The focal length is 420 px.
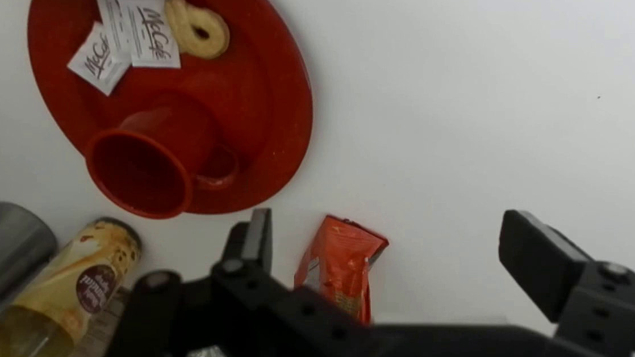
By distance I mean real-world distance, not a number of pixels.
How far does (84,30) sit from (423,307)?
460mm

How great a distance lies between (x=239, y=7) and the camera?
0.328 m

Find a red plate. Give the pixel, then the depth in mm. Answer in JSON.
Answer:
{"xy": [282, 128], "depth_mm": 386}

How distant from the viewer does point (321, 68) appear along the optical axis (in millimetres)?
357

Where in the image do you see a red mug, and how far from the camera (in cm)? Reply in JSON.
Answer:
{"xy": [168, 140], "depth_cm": 33.7}

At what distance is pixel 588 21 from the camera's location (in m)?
0.299

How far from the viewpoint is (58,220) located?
557mm

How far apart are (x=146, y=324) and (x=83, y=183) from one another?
1.583ft

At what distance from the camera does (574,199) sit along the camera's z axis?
37.9cm

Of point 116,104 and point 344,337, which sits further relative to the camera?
point 116,104

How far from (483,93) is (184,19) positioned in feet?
0.822

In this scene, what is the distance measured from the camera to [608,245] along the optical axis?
0.398 m

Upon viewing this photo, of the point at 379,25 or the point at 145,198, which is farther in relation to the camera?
the point at 145,198

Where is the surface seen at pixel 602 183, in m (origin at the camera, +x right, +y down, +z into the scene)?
(0.244, 0.004, 0.366)

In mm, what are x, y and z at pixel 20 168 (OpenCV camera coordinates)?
(-375, -12, 514)

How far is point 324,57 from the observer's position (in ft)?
1.150

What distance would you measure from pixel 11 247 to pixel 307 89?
46.2 cm

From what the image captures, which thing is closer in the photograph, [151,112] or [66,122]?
[151,112]

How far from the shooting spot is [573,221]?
1.286 feet
